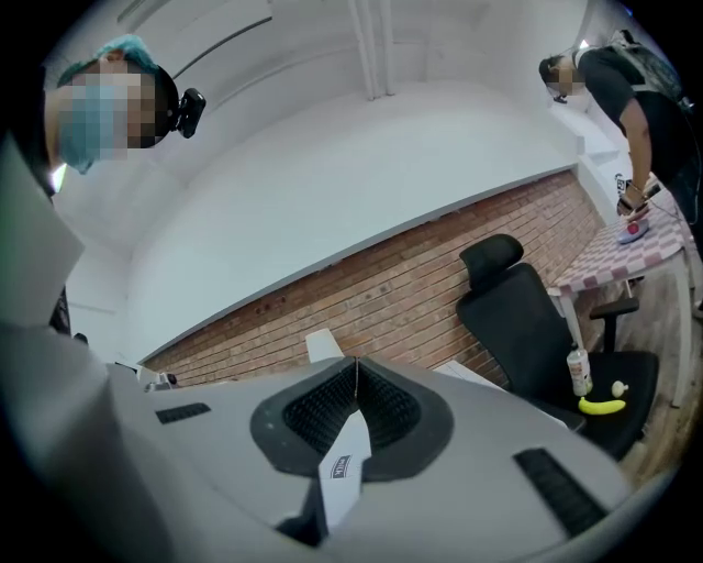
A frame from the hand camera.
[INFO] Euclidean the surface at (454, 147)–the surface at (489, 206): 44 cm
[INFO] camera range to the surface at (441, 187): 77 cm
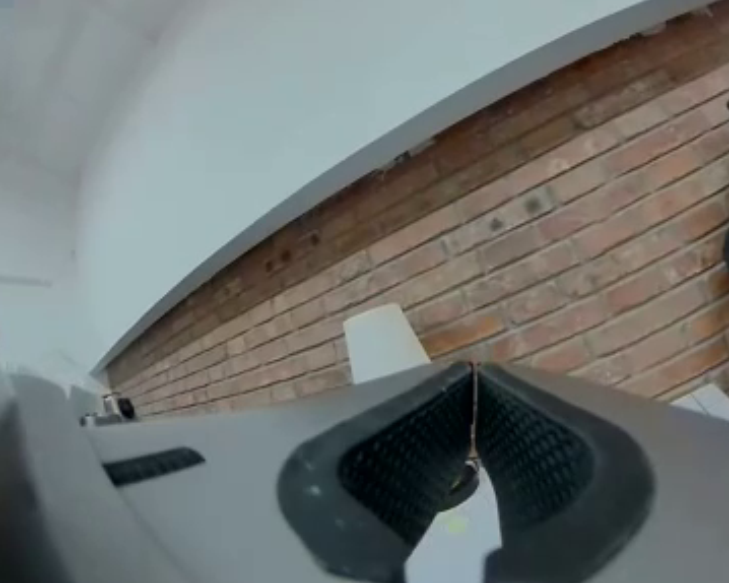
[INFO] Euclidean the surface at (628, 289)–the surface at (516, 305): 22 cm
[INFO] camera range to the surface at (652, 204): 37 cm
